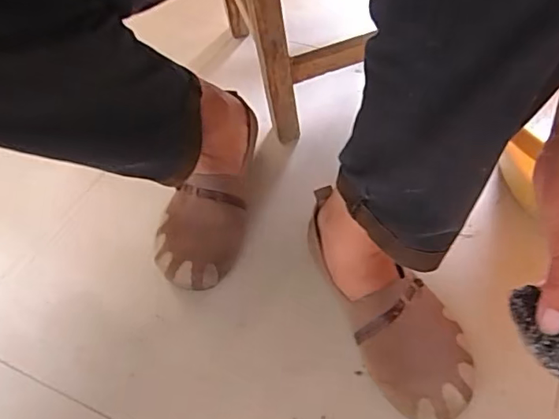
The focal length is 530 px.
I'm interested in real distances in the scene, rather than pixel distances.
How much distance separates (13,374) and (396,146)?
1.533ft

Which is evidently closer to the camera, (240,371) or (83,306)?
(240,371)

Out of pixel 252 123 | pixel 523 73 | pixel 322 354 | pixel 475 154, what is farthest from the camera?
pixel 252 123

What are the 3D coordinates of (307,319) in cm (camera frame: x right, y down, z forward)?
(3.0, 11.5, 55.7)

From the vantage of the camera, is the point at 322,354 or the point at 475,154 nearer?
the point at 475,154

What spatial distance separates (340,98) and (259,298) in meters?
0.361

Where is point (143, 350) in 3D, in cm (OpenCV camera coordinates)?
(-13.9, 14.7, 57.2)

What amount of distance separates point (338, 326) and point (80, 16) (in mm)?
361

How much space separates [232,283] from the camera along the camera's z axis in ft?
2.005

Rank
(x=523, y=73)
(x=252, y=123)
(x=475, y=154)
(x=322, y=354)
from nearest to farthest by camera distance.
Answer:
(x=523, y=73)
(x=475, y=154)
(x=322, y=354)
(x=252, y=123)

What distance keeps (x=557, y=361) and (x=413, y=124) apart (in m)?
0.166

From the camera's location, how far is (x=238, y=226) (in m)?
0.599

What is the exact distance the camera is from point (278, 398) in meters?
0.512

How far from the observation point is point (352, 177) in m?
0.429

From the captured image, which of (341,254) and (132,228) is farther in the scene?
(132,228)

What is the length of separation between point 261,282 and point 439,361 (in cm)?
21.9

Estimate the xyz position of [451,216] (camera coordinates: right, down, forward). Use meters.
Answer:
(0.121, 0.005, 0.362)

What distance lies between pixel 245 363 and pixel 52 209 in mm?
331

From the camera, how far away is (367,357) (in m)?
0.489

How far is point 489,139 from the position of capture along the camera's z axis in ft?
1.022

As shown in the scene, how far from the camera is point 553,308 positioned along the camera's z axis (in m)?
0.293

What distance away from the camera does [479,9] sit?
10.67 inches

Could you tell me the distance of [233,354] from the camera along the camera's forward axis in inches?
21.86
